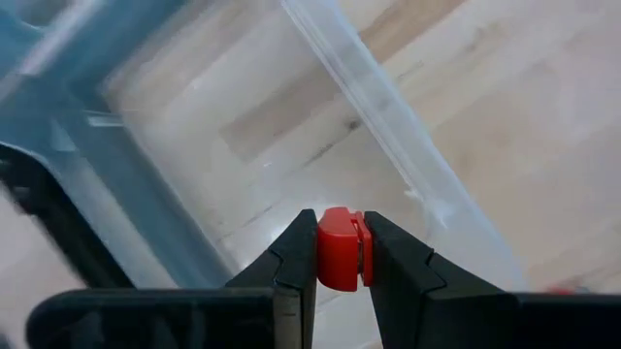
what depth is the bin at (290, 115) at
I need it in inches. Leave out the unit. 6.9
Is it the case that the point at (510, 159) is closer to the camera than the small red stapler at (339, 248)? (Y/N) N.
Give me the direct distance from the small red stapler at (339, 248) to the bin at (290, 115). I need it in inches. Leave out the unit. 4.2
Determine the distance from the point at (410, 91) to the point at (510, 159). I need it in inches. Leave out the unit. 2.4
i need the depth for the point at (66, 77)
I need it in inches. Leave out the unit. 6.8
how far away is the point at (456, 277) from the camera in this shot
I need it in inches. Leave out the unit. 2.5
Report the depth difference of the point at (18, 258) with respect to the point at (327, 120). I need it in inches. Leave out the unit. 2.0
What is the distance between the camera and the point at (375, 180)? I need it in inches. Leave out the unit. 6.8
